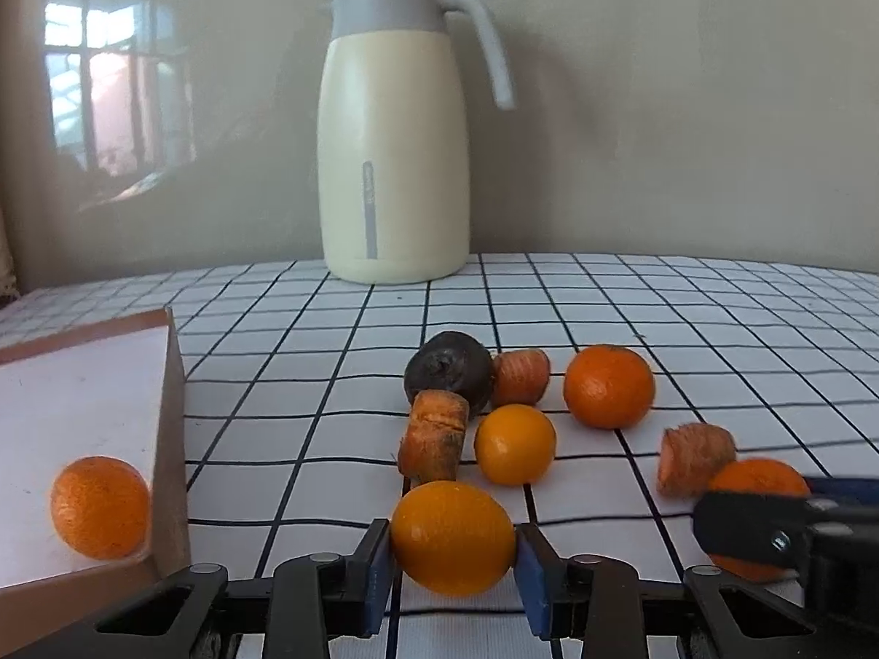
Who's closer to the camera, the cream thermos jug at [394, 142] or the smaller yellow citrus at [514, 444]? Pretty sure it's the smaller yellow citrus.
how wide would u say the smaller yellow citrus at [514, 444] is Looks like 3.1 cm.
Between the yellow-orange citrus at [454, 537] and the dark round fruit at [448, 371], which is further from where the shot was taken? The dark round fruit, I'd say.
